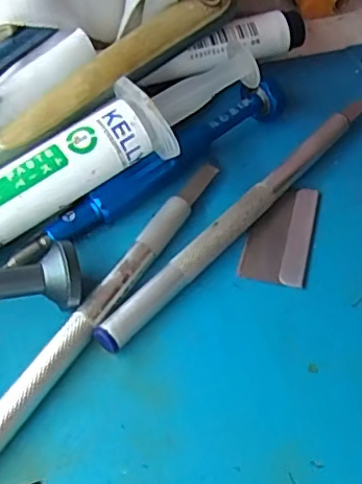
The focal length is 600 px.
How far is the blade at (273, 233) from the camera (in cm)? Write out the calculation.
Edges: (301, 188), (284, 286)
True span ≈ 3.0 cm
Apparent span = √((301 - 284)² + (286 - 188)²) = 99 px
Depth = focal length × true span / apparent span = 600 × 3.0 / 99 = 18.2 cm
